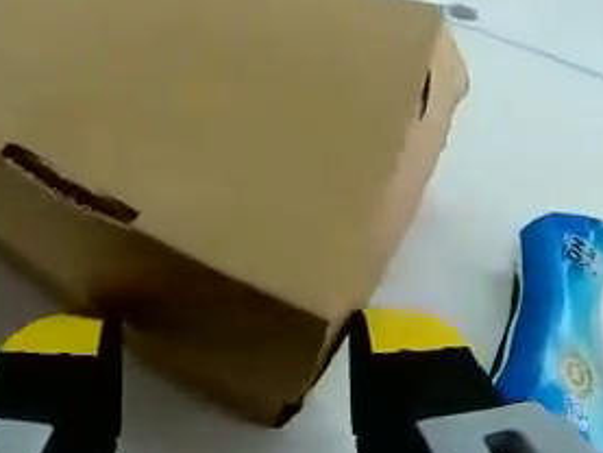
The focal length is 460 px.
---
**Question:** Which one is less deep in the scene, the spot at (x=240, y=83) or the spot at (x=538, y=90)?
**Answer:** the spot at (x=240, y=83)

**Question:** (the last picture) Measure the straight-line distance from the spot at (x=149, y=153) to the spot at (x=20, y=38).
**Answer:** around 7.6cm

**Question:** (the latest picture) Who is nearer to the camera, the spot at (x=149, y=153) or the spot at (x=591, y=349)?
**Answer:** the spot at (x=149, y=153)

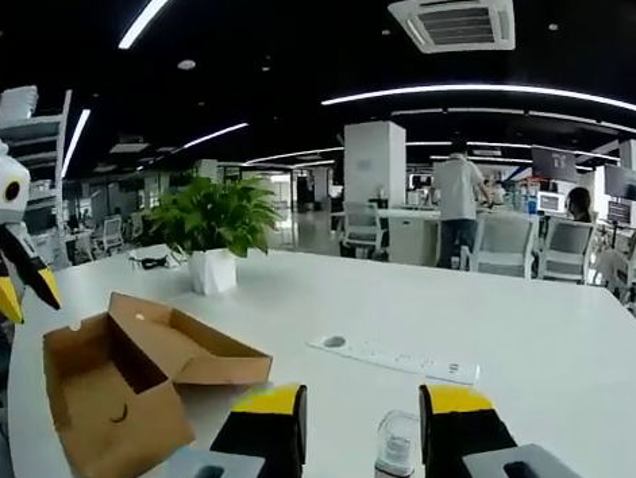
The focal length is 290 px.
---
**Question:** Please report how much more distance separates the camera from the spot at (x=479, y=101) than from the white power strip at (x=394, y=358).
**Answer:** around 345.1cm

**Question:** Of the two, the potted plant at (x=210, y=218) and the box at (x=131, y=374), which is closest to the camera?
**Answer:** the box

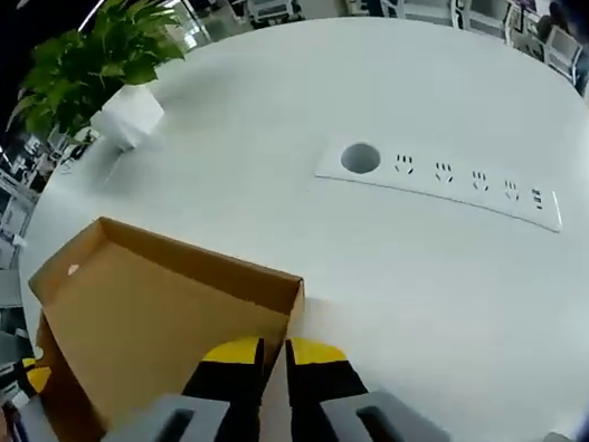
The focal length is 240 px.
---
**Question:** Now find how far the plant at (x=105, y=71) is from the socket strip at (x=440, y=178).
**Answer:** around 49.0cm

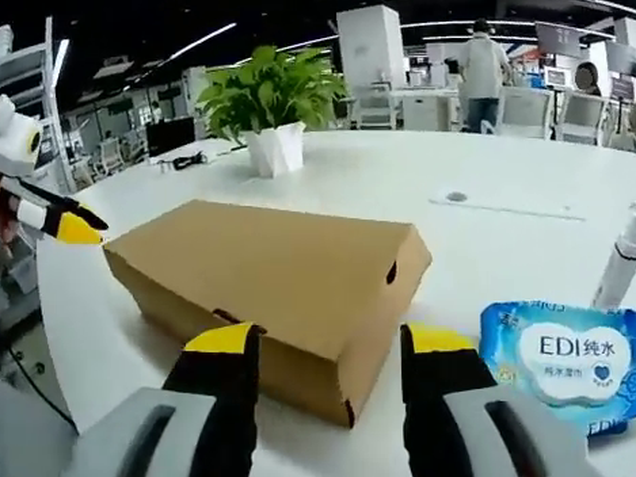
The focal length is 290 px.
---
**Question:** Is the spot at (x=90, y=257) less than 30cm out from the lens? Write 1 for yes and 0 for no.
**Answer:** 0

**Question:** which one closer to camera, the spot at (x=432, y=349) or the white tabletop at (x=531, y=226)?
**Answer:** the spot at (x=432, y=349)

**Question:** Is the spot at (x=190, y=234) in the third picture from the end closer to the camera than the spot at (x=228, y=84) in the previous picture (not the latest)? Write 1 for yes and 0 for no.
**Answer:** 0

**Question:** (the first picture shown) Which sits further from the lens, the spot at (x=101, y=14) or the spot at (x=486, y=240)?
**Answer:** the spot at (x=486, y=240)

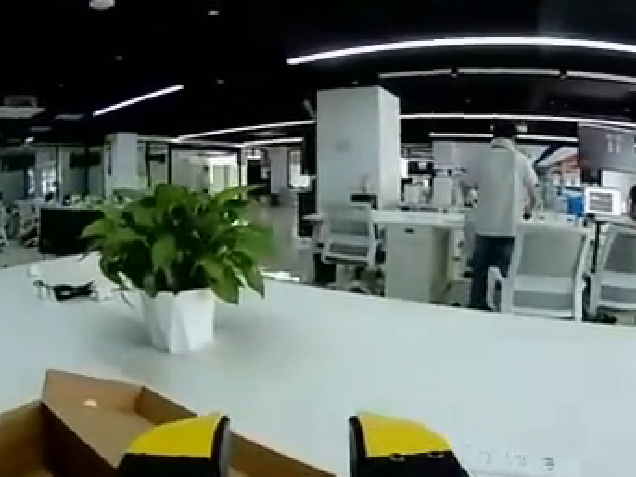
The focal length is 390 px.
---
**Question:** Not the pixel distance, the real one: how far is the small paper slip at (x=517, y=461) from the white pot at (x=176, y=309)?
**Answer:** around 60.1cm

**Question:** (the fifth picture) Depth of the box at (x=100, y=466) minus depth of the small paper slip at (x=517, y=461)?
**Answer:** around -10.6cm

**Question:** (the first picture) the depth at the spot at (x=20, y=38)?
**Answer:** around 11.7cm

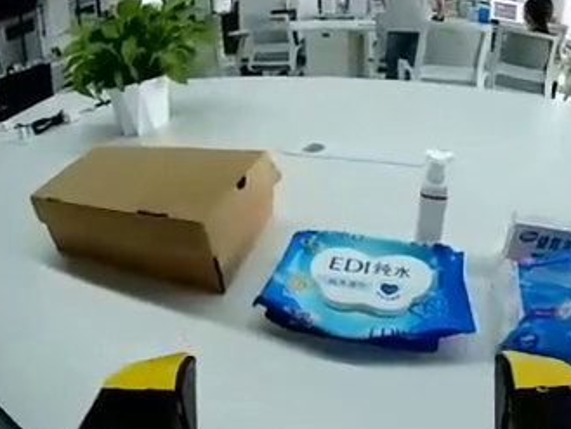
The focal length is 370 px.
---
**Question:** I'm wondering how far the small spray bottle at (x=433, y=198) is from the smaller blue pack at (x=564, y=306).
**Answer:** around 16.4cm

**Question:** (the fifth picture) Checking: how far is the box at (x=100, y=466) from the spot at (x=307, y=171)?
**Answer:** around 560.4cm

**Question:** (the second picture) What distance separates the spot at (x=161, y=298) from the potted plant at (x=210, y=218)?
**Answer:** around 28.6cm

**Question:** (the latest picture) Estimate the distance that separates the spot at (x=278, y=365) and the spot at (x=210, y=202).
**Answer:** around 16.2cm

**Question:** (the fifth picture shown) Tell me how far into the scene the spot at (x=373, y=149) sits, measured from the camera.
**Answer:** around 547.8cm

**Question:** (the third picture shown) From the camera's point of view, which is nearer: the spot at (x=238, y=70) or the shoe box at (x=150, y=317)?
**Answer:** the shoe box at (x=150, y=317)

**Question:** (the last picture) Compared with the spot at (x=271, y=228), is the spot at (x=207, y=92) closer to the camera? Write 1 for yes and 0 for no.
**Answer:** 0

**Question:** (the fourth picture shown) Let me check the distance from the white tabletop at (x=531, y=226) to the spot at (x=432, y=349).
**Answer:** around 37.9cm

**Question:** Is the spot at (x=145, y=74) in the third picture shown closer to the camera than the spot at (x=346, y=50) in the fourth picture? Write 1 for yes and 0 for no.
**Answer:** 1

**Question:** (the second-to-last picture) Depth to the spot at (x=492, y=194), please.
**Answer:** around 248.0cm

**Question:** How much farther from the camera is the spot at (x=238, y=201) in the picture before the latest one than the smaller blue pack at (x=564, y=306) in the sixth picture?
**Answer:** 50.3cm

